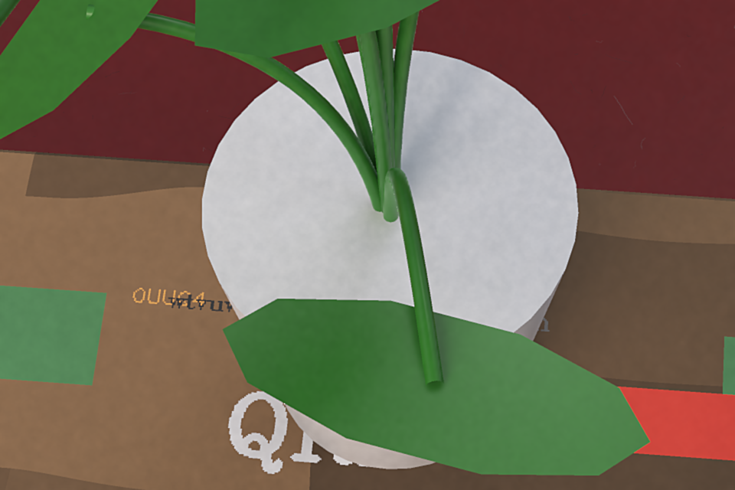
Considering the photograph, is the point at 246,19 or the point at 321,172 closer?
the point at 246,19

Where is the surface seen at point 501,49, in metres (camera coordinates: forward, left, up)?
(1.828, -0.089, 0.130)

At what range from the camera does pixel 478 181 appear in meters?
0.706

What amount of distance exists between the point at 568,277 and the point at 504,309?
105 millimetres

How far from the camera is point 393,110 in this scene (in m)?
0.657

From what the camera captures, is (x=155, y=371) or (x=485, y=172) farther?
(x=155, y=371)

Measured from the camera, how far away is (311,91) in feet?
2.161

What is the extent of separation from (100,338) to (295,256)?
0.352ft

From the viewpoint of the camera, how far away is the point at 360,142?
0.679 metres

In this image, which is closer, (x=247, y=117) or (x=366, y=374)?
(x=366, y=374)

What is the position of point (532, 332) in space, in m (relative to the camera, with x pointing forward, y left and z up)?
(0.708, -0.042, -0.023)

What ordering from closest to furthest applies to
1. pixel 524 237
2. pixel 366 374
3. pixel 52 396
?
pixel 366 374, pixel 524 237, pixel 52 396

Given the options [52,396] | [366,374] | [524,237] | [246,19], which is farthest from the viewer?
[52,396]

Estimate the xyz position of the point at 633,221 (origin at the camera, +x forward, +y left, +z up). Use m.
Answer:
(0.798, -0.077, 0.007)

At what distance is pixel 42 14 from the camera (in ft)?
2.163

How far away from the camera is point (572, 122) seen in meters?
1.799

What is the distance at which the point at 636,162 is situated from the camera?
178.2 cm

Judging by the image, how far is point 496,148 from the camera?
2.330ft

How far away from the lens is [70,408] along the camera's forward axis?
2.535 ft

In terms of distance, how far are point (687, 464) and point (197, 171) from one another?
16.8 centimetres

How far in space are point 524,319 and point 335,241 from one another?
0.172 feet

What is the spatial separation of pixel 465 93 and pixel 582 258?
9.3 centimetres

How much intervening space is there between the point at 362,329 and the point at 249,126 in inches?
5.33
